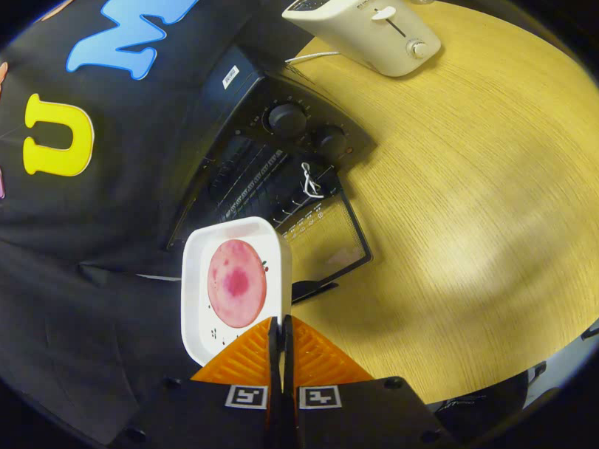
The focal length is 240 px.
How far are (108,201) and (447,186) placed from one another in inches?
36.30

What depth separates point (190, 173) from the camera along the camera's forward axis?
0.248 metres

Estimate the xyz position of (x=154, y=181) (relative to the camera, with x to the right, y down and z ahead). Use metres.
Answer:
(-0.471, -0.162, 0.663)

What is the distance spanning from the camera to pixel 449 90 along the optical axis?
217 millimetres

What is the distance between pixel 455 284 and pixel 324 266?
17.3cm

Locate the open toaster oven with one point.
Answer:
[281, 165]

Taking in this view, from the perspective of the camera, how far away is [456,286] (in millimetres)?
181

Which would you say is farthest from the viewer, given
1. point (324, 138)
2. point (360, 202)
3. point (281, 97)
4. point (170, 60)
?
point (170, 60)

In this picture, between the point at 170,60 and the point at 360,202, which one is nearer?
the point at 360,202

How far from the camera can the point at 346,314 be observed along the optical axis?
26.6 cm

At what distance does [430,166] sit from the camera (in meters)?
0.235

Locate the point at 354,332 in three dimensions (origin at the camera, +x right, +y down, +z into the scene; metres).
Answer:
(0.066, 0.146, 0.248)

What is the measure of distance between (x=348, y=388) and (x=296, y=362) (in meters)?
0.035

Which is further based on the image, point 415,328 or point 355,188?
point 355,188

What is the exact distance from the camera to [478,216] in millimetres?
180

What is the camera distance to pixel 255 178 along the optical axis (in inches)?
14.42

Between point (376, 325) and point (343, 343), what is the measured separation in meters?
0.053

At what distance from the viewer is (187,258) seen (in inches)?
8.86

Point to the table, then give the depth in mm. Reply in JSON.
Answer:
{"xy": [473, 196], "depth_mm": 188}
